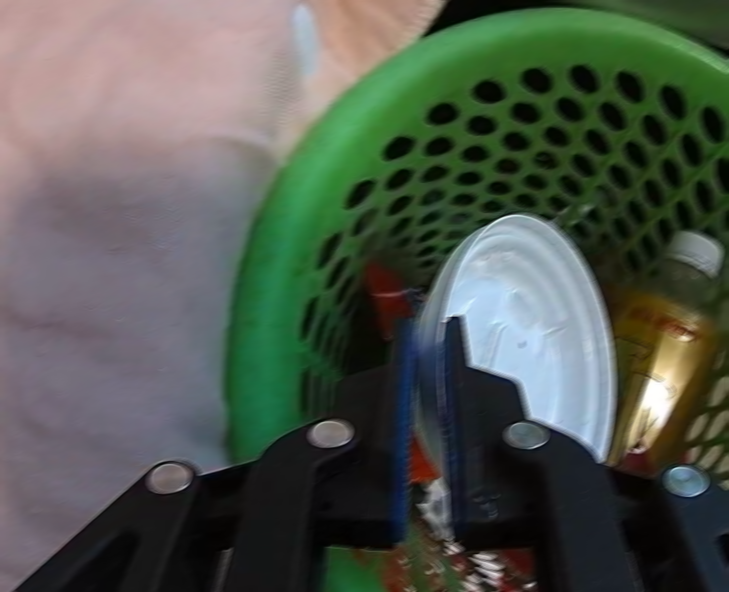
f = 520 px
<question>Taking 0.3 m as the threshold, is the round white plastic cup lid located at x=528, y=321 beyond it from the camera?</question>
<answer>no</answer>
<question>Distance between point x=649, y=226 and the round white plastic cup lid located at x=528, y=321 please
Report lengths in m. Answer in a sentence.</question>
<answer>Going straight from point x=649, y=226 to the round white plastic cup lid located at x=528, y=321 covers 0.16 m.</answer>
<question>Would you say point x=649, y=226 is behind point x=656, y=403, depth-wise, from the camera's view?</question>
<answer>yes</answer>
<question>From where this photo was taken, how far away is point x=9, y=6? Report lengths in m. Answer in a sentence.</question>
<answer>The photo places point x=9, y=6 at a depth of 0.12 m.</answer>
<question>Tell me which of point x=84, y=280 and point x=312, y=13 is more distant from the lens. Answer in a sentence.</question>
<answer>Ranking point x=84, y=280 and point x=312, y=13 by depth, the farther comes out as point x=312, y=13.</answer>
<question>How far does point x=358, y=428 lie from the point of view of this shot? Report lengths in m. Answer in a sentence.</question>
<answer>Looking through the camera, point x=358, y=428 is about 0.09 m away.</answer>
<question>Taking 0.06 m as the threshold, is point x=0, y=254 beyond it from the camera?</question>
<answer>yes</answer>
